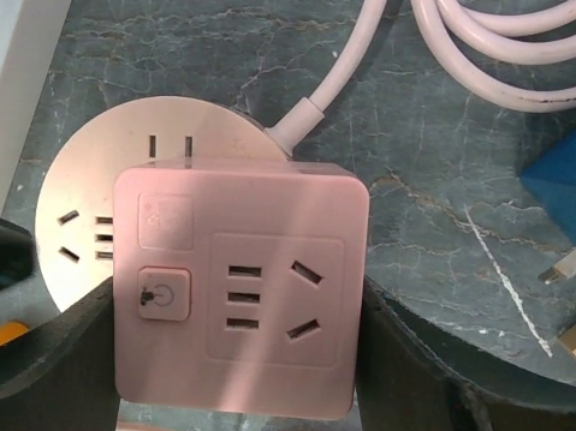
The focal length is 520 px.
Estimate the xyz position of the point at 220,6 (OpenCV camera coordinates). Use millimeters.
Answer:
(-26, -79, 196)

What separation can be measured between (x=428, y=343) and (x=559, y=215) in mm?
120

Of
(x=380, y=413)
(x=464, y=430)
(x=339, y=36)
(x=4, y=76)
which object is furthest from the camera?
(x=339, y=36)

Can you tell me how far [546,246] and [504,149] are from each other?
0.041 metres

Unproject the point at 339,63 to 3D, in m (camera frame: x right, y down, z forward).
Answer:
(0.018, -0.055, 0.190)

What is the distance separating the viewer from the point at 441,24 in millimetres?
185

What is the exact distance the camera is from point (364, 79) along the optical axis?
0.198 metres

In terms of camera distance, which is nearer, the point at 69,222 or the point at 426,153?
the point at 69,222

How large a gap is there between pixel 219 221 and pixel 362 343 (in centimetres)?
4.6

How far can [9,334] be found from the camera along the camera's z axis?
0.679 feet

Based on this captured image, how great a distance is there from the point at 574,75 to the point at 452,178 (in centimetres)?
5.5

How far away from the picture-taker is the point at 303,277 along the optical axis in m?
0.119

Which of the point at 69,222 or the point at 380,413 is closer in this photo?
the point at 380,413

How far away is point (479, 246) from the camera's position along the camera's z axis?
20.5 centimetres

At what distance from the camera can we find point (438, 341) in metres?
0.098

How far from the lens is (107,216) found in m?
0.180

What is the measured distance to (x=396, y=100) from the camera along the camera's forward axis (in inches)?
7.82

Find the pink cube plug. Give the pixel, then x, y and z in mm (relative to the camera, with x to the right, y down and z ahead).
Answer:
[268, 239], at (-5, 6, 118)
